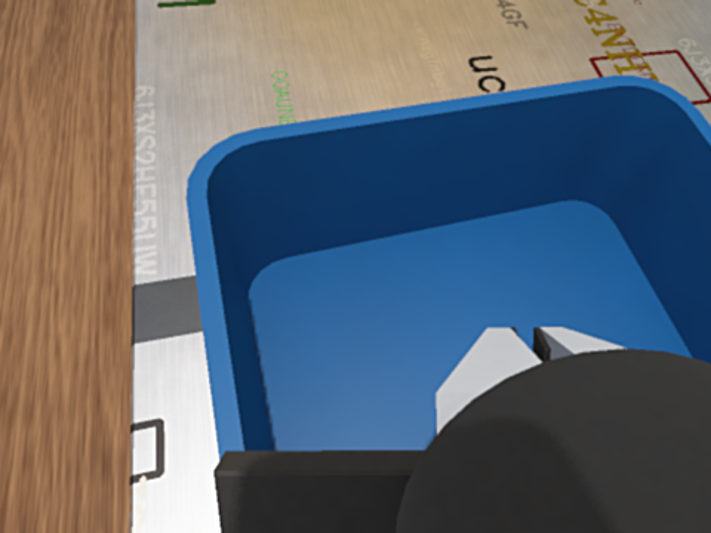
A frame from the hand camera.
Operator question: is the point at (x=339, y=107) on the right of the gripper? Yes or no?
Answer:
No.
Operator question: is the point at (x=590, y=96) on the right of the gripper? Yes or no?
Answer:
Yes.
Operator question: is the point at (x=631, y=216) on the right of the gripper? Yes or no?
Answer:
Yes.
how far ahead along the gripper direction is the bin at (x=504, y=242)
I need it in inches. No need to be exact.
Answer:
5 inches.
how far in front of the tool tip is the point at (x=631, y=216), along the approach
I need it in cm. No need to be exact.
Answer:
14 centimeters.
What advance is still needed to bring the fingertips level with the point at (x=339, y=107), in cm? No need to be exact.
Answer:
20 centimeters.
